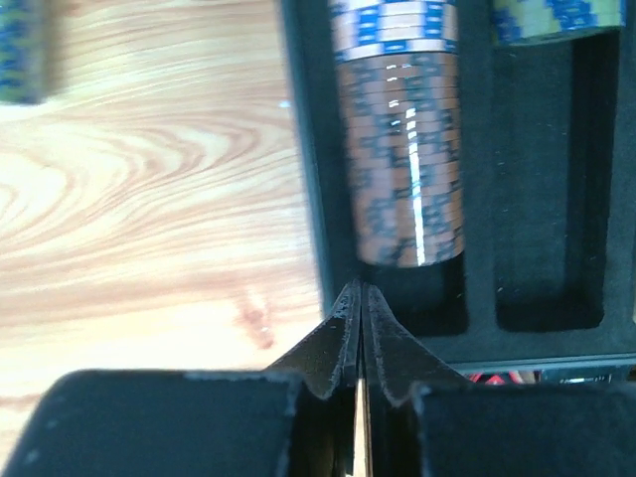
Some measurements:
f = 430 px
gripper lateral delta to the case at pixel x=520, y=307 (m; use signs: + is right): 0.07
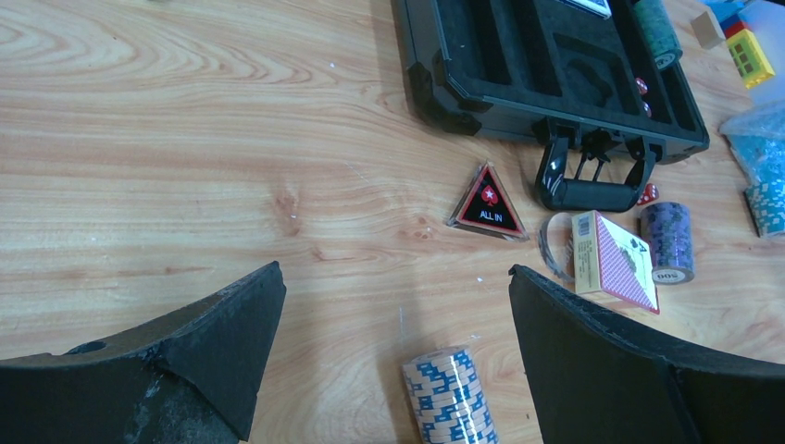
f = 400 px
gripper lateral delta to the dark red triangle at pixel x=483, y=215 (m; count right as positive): 0.06
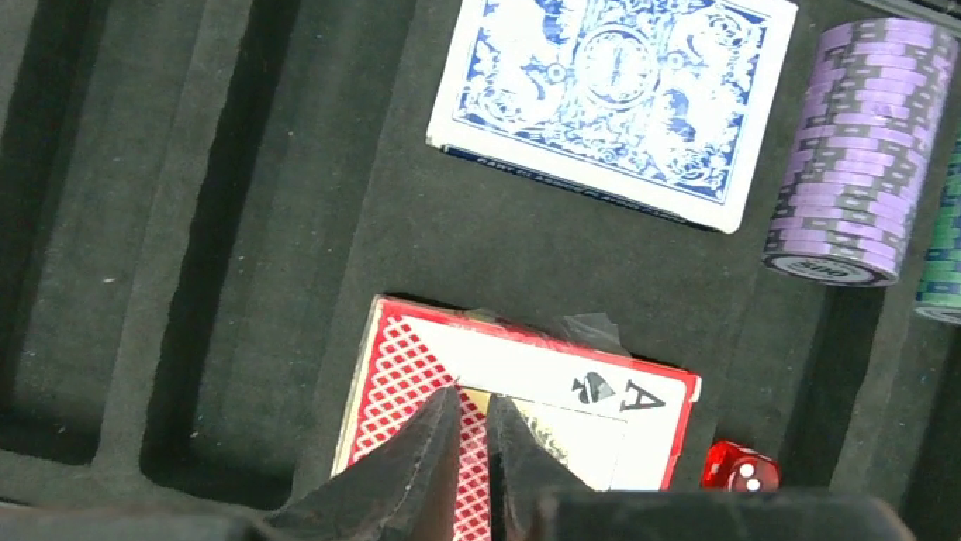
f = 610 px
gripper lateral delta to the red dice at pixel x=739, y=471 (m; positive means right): 0.08
